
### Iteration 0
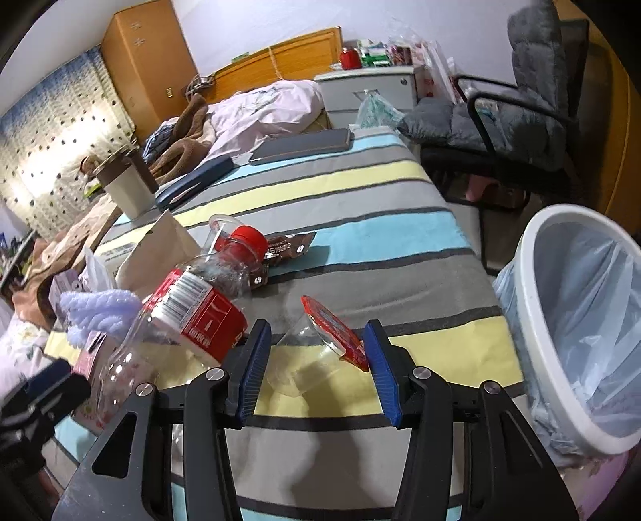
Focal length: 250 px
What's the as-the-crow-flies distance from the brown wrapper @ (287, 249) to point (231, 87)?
184.1 cm.
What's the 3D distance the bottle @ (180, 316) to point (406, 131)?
58.9 cm.
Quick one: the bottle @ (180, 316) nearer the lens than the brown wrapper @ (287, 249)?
Yes.

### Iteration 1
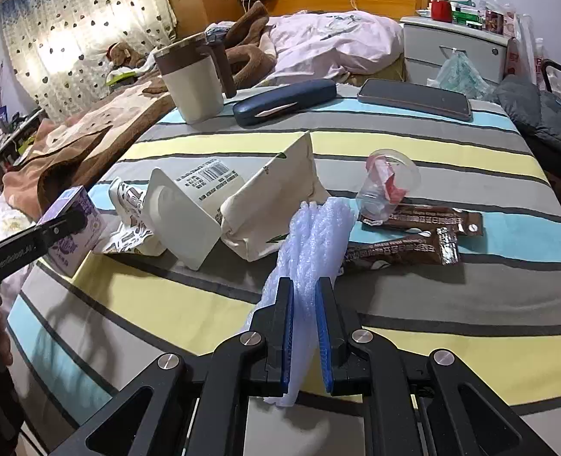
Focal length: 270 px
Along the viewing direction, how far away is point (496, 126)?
23.6 cm.
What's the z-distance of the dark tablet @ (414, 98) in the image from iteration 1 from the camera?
29.4 cm.
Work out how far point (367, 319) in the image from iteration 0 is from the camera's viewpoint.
14.1 cm.
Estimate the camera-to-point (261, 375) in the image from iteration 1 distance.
6.7 cm.
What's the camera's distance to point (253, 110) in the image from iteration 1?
31.6 cm.
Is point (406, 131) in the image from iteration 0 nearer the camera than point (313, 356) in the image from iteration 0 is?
No.
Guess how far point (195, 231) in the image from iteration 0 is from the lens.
26.6 cm.
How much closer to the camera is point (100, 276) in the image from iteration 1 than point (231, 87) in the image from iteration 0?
116.5 cm.
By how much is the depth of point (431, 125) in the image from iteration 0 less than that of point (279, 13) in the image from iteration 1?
94.8 cm.
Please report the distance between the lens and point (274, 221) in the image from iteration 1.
17.4 cm.
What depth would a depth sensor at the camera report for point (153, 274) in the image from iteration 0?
18.6 cm.
